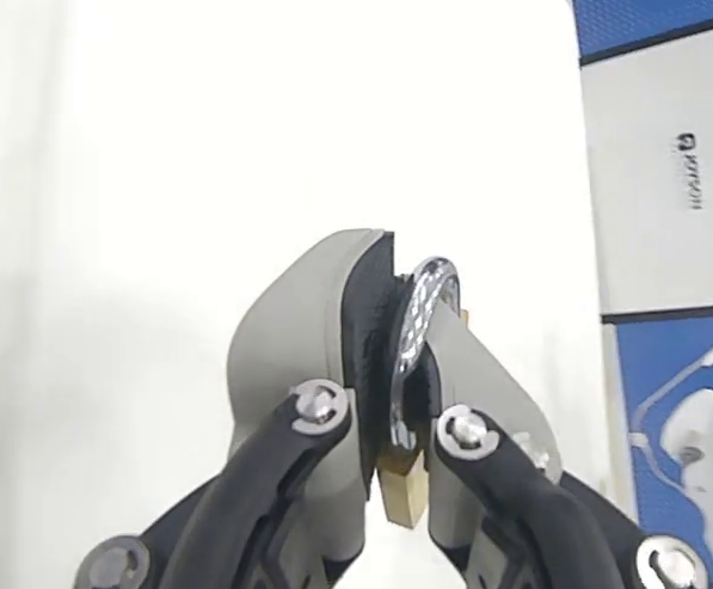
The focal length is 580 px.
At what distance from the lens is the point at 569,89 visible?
62.1cm

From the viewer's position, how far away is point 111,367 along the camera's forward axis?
0.173 meters

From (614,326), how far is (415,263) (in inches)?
112.16

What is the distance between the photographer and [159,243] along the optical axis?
7.38 inches

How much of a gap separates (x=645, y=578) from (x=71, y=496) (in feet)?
0.489

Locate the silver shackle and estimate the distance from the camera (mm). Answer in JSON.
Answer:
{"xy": [418, 314], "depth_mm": 112}

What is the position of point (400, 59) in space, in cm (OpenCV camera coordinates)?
(2.5, -13.2, 31.7)

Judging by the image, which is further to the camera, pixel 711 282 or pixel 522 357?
pixel 711 282

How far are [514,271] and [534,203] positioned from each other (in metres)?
0.086

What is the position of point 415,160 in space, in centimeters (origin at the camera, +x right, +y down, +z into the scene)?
(3.4, -7.6, 32.3)

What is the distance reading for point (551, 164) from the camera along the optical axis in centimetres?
54.7

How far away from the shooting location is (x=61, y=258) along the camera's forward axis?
0.162 m

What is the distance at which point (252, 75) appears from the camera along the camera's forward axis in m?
0.225

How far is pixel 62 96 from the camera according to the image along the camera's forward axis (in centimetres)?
16.4

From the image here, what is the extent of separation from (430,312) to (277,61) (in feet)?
0.537

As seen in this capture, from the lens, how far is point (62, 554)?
0.159 meters

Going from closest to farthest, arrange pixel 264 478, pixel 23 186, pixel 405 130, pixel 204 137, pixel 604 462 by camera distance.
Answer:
pixel 264 478
pixel 23 186
pixel 204 137
pixel 405 130
pixel 604 462

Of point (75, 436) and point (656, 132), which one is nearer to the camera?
point (75, 436)
